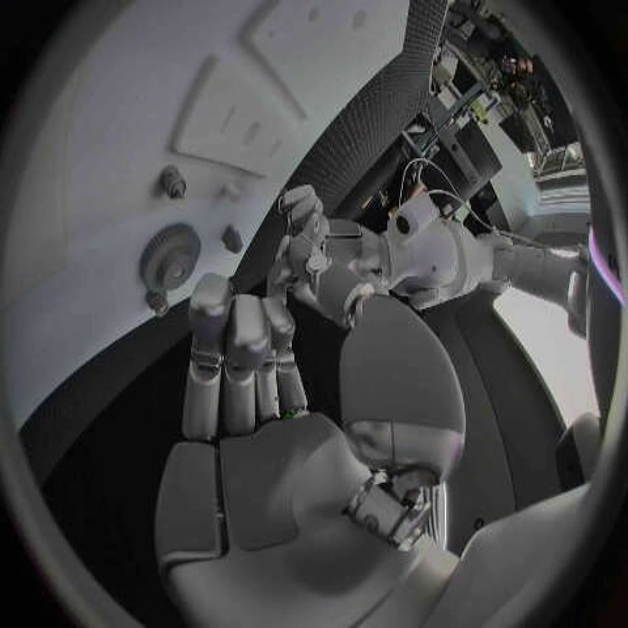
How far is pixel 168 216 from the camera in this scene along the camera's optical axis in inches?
4.00

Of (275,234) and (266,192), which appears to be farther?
(275,234)

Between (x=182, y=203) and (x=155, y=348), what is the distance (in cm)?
20.9

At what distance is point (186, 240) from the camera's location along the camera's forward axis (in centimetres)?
12.3

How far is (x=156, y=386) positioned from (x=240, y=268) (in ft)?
1.445

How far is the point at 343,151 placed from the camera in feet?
0.880

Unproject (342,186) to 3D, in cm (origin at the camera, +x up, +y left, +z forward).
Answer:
(27.9, -9.0, 43.4)

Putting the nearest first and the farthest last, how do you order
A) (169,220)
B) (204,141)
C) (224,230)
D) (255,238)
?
(204,141) → (169,220) → (224,230) → (255,238)

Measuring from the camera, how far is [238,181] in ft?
0.468

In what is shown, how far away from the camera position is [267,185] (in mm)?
185

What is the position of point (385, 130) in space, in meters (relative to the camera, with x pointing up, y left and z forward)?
(0.345, -0.178, 0.308)

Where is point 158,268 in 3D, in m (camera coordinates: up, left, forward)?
(0.030, 0.125, 0.113)

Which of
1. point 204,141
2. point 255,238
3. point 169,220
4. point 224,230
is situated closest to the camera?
point 204,141

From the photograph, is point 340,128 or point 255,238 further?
point 255,238

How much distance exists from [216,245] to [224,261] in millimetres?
47

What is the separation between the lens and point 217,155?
0.311 ft

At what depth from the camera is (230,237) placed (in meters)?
0.186

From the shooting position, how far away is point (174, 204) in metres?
0.100

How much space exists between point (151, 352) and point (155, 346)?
1.3 cm

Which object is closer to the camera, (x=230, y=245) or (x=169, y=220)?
(x=169, y=220)

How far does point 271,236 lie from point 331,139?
0.587 ft

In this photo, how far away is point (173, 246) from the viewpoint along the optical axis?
113mm

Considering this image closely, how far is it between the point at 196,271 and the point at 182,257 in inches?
2.90
